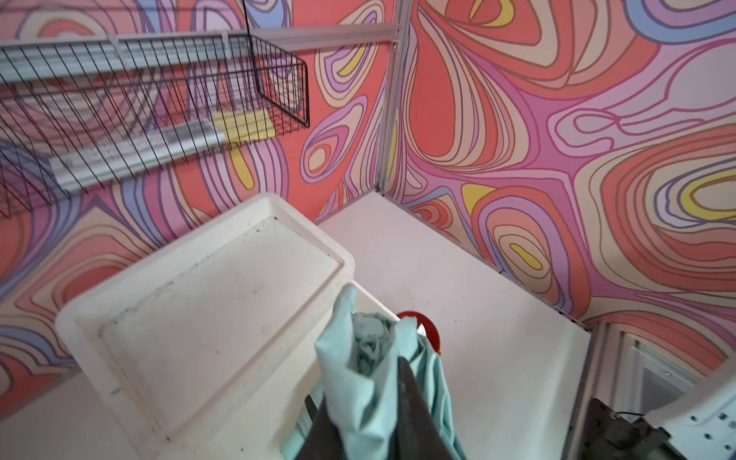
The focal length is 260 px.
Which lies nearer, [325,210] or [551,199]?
[551,199]

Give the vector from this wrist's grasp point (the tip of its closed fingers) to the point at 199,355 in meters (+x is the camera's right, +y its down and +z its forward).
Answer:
(-0.185, 0.081, 0.183)

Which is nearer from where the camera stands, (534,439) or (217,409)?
(217,409)

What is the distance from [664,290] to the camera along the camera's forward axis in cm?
52.5

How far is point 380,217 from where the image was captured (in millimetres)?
823

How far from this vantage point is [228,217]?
1.229ft

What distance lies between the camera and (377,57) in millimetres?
690

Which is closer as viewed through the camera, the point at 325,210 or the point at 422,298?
the point at 422,298

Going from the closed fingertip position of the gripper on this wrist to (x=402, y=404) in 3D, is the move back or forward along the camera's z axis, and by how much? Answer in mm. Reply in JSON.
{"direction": "back", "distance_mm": 30}

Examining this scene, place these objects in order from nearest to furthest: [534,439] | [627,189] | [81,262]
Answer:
[81,262] → [534,439] → [627,189]

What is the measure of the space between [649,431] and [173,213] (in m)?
0.826

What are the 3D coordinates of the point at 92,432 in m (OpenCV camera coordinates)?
(-0.443, 0.309, 0.410)

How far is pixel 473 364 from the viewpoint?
535 mm

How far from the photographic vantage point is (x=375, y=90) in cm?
74.1

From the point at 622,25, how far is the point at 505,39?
0.594 ft

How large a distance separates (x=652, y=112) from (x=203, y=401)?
74.4cm

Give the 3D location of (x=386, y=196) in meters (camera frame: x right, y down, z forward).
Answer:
(0.065, -0.103, 0.968)

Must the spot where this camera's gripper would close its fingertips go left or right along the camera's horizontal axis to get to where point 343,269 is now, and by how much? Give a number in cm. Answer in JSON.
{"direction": "left", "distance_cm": 3.7}

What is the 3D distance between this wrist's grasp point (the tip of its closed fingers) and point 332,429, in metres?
0.035

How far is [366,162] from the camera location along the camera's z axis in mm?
865

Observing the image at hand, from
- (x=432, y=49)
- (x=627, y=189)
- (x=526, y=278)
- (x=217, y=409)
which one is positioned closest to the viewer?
(x=217, y=409)

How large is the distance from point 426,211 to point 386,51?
0.464m

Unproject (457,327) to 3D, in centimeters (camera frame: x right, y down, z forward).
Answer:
(20.0, 21.7, 58.9)

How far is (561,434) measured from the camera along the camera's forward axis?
1.521 feet

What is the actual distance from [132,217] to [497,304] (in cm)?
78.3

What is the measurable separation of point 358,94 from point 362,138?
0.413 ft

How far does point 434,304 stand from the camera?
0.624 meters
